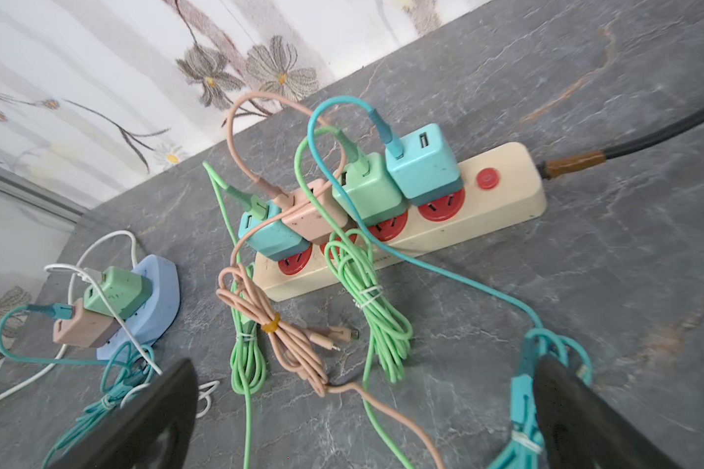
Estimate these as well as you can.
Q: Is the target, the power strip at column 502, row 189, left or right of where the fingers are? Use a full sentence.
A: In this image, the power strip at column 502, row 189 sits on the gripper's right.
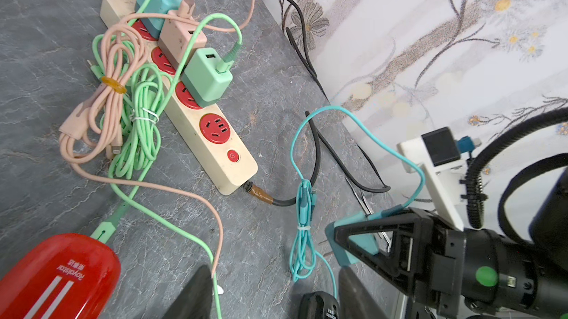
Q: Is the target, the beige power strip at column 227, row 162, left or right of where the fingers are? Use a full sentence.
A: In this image, the beige power strip at column 227, row 162 sits on the gripper's left.
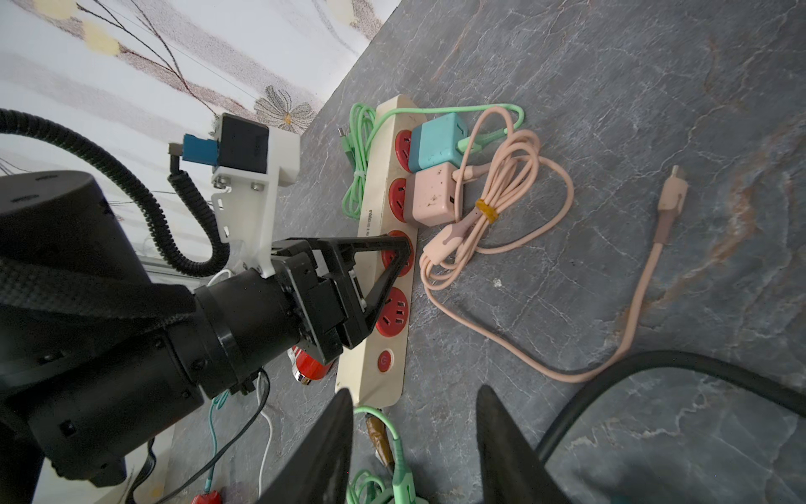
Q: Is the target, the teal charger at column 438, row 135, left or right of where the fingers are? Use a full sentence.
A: In this image, the teal charger at column 438, row 135 sits on the gripper's right.
